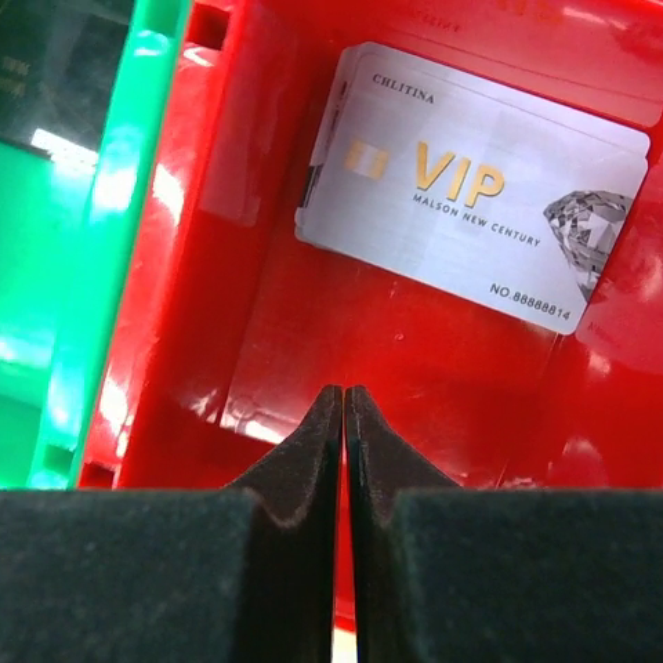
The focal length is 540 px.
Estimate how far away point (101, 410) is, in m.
0.113
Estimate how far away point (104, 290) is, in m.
0.106
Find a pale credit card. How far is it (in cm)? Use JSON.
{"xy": [463, 183], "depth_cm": 15.3}
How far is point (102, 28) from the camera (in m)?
0.160
